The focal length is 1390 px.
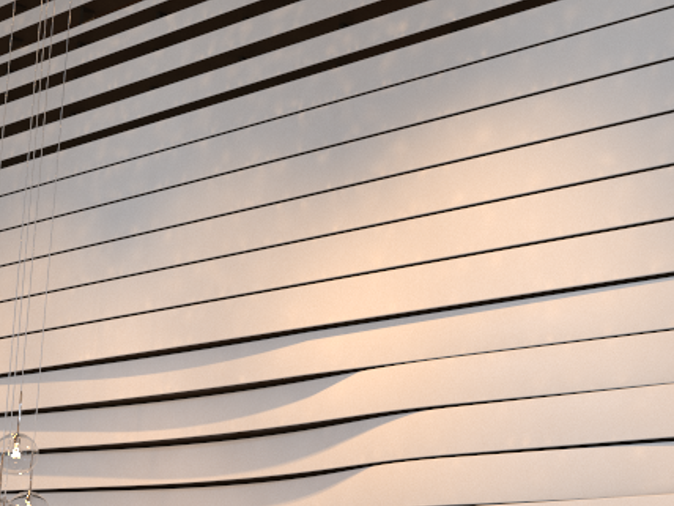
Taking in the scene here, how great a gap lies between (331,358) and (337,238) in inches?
18.2

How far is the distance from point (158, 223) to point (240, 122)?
0.60 m

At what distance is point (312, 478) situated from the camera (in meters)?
5.54

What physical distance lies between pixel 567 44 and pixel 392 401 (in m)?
1.39

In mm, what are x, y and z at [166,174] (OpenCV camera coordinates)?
(-730, -326, 6297)

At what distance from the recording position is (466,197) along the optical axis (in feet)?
16.6

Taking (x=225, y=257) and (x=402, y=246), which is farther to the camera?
(x=225, y=257)

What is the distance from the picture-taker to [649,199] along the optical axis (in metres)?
4.50

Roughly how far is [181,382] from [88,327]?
2.19ft

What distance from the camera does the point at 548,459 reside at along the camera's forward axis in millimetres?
4503

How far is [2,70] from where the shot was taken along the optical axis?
7.59 meters

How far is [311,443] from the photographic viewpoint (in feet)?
18.1

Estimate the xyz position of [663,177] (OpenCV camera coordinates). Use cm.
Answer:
(105, -25, 448)

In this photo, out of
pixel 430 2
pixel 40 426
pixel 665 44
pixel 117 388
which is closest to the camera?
pixel 665 44

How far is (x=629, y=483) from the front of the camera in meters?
4.26

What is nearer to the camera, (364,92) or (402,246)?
(402,246)

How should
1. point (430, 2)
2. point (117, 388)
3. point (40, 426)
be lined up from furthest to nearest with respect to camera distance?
point (40, 426)
point (117, 388)
point (430, 2)

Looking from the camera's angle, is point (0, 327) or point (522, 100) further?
point (0, 327)

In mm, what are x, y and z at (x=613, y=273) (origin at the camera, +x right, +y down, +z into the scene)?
(901, 60, 4528)

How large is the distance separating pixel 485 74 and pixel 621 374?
51.2 inches

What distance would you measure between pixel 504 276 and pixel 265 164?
1.40 metres

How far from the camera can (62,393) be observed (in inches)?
257

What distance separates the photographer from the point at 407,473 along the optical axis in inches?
195
